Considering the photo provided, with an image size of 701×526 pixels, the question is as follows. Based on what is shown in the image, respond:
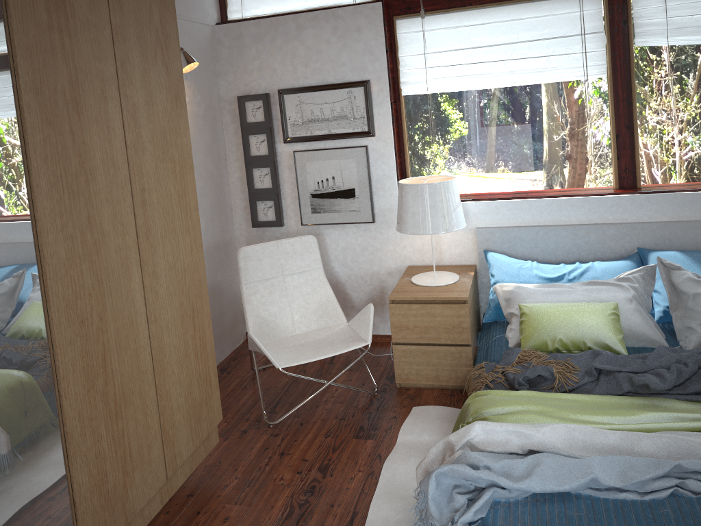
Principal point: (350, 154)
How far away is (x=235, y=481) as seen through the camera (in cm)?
258

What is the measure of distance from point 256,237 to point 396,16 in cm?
175

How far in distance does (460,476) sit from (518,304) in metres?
1.36

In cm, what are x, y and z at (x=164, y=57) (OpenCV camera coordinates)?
(-75, -39, 242)

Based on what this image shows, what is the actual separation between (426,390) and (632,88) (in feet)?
6.85

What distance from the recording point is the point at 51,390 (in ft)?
5.78

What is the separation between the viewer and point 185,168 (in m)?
2.51

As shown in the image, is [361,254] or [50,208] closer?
[50,208]

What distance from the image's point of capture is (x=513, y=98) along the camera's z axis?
3.69 meters

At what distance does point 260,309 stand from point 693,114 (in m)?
2.72

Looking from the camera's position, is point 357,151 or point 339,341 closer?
point 339,341

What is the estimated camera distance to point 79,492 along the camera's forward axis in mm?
1824

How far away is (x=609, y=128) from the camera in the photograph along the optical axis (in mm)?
3561

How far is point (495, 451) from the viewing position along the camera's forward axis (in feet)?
6.62

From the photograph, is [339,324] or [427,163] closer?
[339,324]

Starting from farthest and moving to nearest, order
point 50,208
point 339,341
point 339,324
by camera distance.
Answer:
point 339,324 > point 339,341 > point 50,208

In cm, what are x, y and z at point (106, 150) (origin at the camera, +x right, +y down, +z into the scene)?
(-84, -1, 204)

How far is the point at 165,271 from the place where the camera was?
2324 mm

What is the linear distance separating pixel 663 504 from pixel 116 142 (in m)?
2.08

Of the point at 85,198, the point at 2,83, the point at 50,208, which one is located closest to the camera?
the point at 2,83

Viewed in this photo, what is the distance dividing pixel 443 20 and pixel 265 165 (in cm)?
148

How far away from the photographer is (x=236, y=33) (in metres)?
4.00

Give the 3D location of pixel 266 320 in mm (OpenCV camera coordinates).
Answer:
(-479, 945, 3411)
